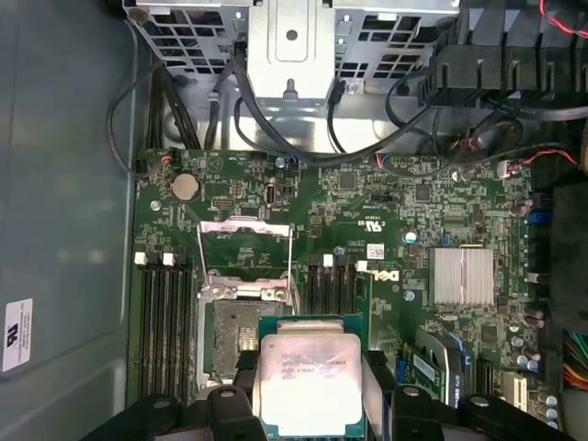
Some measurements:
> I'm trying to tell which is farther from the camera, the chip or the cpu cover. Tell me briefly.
The cpu cover, by depth.
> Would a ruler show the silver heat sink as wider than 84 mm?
nope
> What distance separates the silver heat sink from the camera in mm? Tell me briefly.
Looks like 265 mm.
